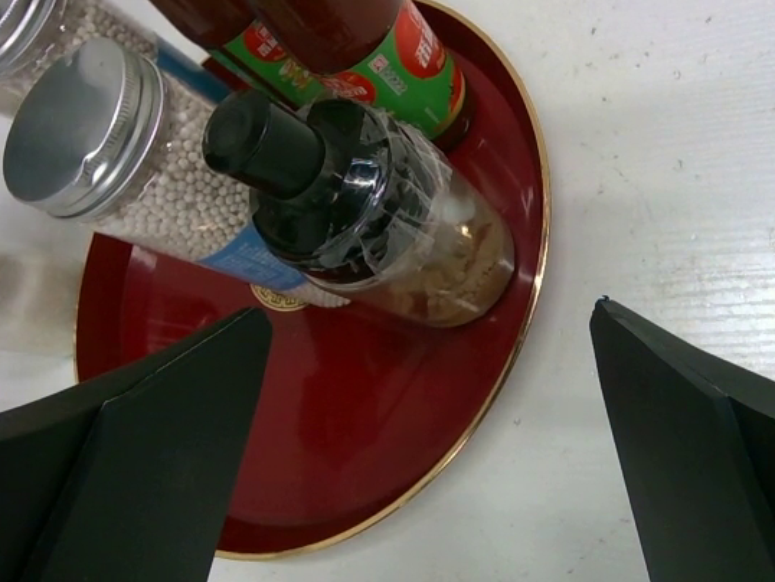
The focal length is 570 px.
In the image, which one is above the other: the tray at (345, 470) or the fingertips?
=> the fingertips
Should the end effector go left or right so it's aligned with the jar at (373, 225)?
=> left
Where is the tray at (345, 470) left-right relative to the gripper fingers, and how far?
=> left: 4.3 cm
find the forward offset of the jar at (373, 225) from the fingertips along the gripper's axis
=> 3.1 cm
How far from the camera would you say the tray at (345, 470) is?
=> 26.2 cm
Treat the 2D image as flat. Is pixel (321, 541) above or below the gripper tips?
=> below
